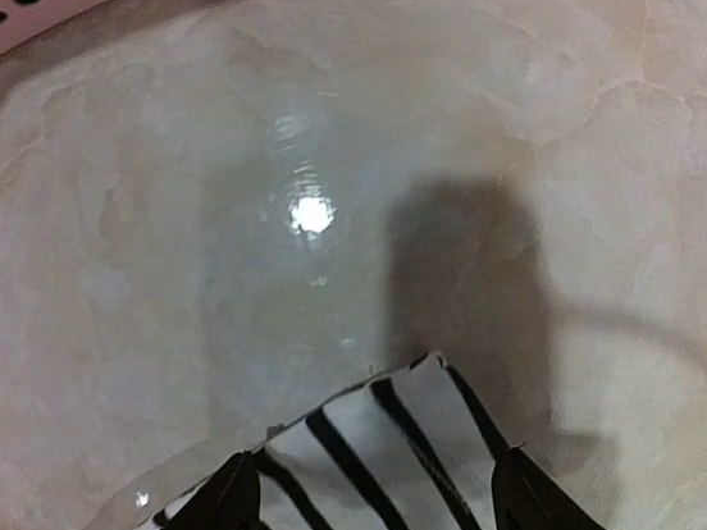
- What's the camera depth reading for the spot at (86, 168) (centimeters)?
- 11.2 cm
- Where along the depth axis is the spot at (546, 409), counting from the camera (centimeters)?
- 10.7 cm
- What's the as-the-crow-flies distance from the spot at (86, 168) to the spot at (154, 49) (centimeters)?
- 4.0 cm
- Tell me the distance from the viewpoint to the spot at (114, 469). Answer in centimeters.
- 11.6 cm
